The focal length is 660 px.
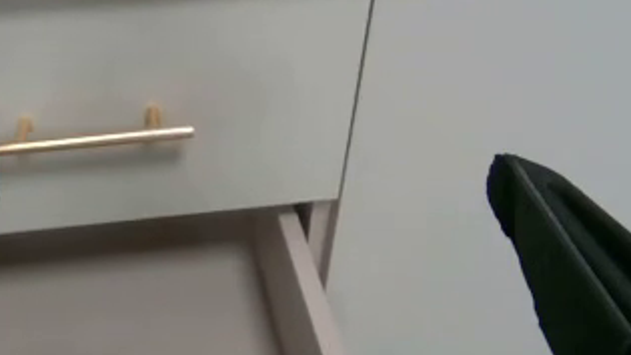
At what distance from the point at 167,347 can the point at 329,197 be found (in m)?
0.187

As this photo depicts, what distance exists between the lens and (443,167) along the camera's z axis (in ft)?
1.588

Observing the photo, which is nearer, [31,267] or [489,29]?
[489,29]

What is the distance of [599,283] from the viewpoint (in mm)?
99

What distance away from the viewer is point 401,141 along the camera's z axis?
1.503 ft

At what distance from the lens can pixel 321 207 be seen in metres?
0.489

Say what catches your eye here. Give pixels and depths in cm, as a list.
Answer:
- open drawer (313, 327): 44.3 cm
- brass handle (95, 139): 37.1 cm

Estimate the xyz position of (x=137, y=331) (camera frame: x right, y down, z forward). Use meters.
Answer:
(-0.150, 0.129, 0.532)

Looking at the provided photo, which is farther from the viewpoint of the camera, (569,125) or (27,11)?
(569,125)

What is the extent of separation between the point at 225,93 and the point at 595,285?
31.8cm

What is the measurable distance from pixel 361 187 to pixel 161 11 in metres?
0.195

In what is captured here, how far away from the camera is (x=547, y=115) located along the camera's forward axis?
47.6cm

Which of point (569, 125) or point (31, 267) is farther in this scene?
point (31, 267)

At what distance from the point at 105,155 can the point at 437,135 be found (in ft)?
0.722

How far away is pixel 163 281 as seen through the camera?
570 mm

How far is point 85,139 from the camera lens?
14.56 inches

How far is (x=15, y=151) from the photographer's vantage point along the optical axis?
361 millimetres

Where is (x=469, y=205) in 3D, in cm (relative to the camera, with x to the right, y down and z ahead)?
(10.9, 2.1, 51.7)
